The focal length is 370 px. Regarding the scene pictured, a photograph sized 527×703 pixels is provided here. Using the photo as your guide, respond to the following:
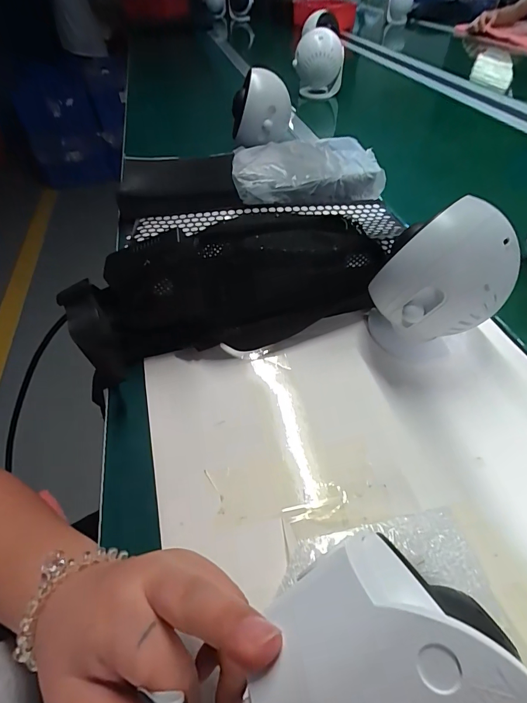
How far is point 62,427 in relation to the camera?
78.2 centimetres

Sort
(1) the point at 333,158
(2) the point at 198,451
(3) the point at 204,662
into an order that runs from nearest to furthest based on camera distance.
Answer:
(3) the point at 204,662 → (2) the point at 198,451 → (1) the point at 333,158

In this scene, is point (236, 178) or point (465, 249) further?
point (236, 178)

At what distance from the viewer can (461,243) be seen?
26.9 cm

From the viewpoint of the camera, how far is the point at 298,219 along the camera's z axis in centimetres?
34.9

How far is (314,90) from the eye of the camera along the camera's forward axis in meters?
0.890

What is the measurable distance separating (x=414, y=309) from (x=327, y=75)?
0.839 meters

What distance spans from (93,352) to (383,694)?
0.270m

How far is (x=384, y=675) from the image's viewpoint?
10.2 cm

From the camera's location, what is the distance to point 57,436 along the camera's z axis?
2.572 feet

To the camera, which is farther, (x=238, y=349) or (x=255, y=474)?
(x=238, y=349)

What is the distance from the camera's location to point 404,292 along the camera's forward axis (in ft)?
0.953

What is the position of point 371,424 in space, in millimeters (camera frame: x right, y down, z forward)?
(88, 60, 303)

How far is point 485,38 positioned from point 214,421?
1877 mm

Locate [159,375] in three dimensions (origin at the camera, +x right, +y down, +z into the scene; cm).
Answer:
(-9.6, 2.2, 34.4)

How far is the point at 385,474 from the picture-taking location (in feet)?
0.904

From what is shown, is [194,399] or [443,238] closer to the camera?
[443,238]

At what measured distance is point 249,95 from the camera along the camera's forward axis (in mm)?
571

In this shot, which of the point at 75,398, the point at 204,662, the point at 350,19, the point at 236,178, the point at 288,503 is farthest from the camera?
the point at 350,19

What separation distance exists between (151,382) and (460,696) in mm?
291

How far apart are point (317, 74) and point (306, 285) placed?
75.5cm

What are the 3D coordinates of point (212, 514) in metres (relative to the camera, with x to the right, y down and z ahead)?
(-0.036, 0.115, 0.263)

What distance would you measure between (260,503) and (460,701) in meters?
0.181
